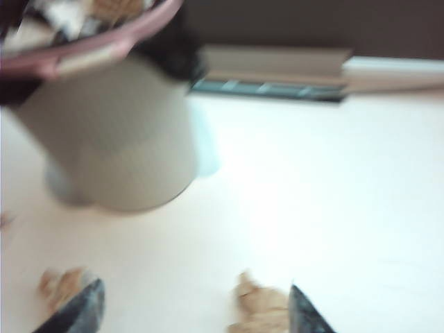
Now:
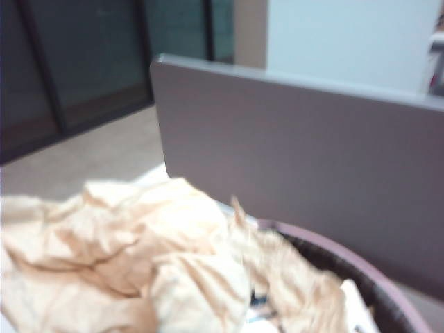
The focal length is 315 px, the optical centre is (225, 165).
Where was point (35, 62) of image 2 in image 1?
out of view
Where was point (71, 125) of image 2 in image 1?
out of view
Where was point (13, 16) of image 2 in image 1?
out of view
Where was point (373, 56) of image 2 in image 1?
out of view
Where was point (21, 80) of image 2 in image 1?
out of view
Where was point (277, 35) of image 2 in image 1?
out of view
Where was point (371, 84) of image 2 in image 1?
out of view
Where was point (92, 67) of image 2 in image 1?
out of view
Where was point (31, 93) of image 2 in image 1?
out of view
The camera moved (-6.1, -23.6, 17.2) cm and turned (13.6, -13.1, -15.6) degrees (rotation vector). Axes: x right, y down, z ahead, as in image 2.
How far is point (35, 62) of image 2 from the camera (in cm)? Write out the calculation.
Match in image 1: out of view, so can't triangulate
Depth by eye: about 255.1 cm
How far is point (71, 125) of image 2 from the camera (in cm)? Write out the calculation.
Match in image 1: out of view, so can't triangulate
Depth by eye: about 293.6 cm
